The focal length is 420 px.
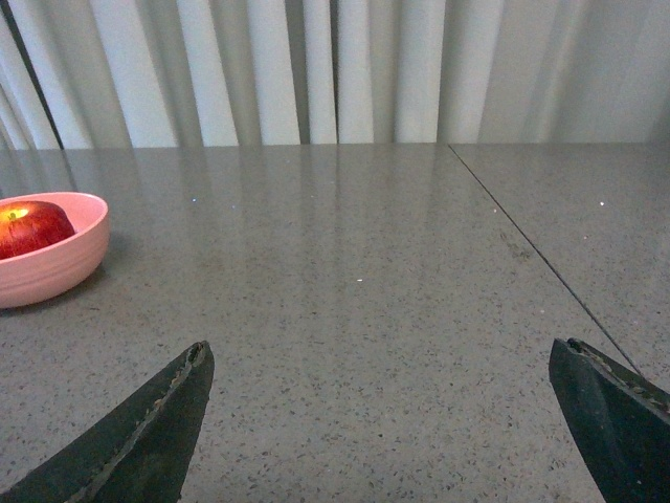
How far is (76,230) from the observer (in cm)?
38.1

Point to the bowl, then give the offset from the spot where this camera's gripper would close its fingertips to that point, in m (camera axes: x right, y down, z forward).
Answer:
(47, 267), offset (-0.210, -0.015, 0.190)

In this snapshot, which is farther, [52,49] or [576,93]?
[576,93]

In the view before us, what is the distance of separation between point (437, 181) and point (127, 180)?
0.43 m

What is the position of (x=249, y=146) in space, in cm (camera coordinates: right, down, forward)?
(-14.6, -18.8, 70.9)

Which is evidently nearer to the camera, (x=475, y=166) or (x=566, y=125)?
(x=475, y=166)

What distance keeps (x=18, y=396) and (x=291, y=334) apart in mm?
168

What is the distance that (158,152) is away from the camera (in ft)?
2.26

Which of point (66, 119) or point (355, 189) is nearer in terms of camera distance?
point (355, 189)

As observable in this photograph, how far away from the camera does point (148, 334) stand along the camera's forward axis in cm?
29.5

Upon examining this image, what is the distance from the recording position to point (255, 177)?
583mm

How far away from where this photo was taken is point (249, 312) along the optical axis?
31.7 cm

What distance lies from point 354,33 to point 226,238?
0.42 meters

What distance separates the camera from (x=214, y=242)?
16.36 inches

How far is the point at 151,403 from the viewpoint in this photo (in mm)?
75

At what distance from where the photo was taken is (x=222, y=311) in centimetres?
31.8

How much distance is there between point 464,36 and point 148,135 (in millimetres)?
552

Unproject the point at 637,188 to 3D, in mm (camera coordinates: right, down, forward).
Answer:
(394, -89, 539)
